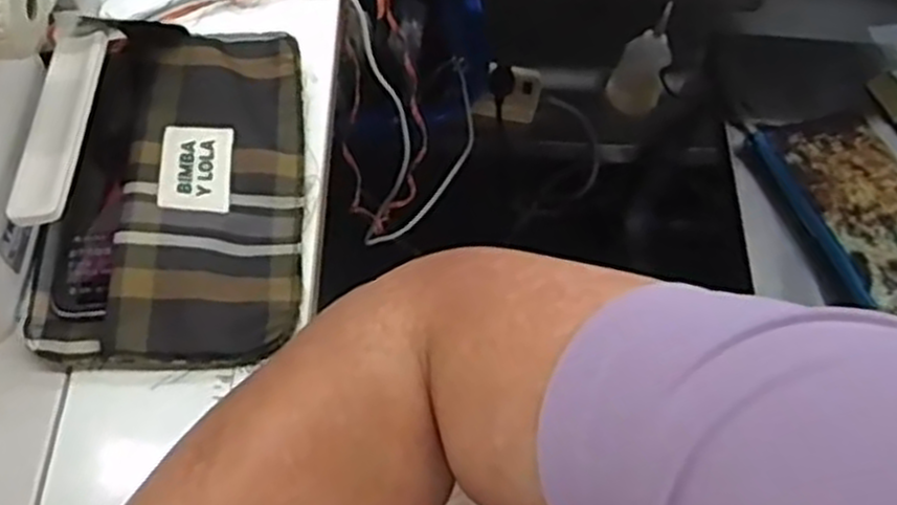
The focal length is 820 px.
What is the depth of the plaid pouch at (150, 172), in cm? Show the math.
Endpoints: (161, 22), (161, 368)
True size ≈ 17.8 cm
Size in the image = 368 − 22 = 346 px
Distance = focal length × true size ÷ size in the image = 820 × 17.8 ÷ 346 = 42.2 cm
